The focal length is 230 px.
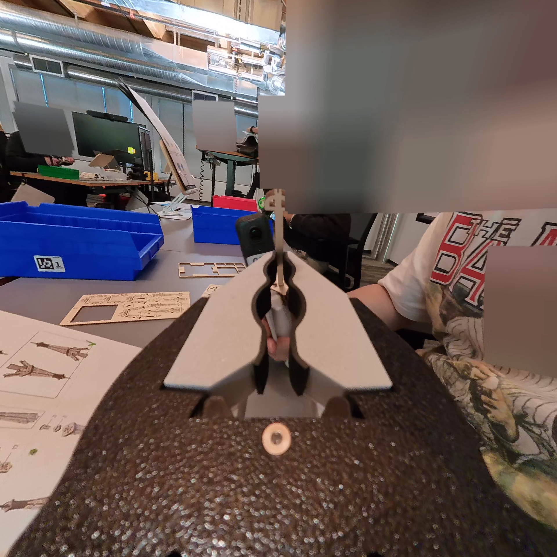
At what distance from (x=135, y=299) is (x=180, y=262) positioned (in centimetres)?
19.7

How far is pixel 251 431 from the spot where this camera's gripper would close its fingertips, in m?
0.112

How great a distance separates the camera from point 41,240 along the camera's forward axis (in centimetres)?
39.3

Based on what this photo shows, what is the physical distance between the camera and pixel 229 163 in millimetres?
2676

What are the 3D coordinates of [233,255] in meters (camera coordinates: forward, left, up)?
(0.712, 0.136, 0.069)

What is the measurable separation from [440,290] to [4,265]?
2.293 feet

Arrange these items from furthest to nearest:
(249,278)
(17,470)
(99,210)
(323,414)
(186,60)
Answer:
(186,60), (99,210), (17,470), (249,278), (323,414)

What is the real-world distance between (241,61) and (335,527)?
5999 mm

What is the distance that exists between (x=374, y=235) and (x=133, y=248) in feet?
13.604

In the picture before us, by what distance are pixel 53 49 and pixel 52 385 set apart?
24.510ft

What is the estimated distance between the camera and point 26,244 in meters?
0.392

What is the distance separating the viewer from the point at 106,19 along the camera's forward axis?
14.420 ft

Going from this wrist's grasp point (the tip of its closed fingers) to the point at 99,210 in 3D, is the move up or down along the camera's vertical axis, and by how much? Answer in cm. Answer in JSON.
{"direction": "up", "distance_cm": 15.1}

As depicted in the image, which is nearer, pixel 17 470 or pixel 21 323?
pixel 17 470

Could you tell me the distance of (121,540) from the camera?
0.038m

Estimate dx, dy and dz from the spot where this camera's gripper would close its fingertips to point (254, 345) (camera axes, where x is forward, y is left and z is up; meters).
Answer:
(-0.077, 0.008, -0.036)

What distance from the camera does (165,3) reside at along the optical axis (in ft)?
8.282

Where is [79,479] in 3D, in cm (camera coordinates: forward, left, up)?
(4.7, 4.0, -4.1)

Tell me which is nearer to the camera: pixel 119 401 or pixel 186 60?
pixel 119 401

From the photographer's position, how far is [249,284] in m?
0.105

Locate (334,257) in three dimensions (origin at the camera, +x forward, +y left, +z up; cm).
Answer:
(120.2, -28.6, 10.8)

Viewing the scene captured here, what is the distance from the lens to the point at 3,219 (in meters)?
0.479

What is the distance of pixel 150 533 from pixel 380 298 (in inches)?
17.47

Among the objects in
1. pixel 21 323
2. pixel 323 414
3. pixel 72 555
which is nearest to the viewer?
pixel 72 555

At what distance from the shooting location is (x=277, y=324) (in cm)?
19.8

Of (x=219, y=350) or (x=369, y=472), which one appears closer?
(x=369, y=472)

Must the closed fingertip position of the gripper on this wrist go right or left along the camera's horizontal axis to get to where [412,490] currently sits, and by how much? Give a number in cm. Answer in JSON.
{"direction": "right", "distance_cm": 2.5}
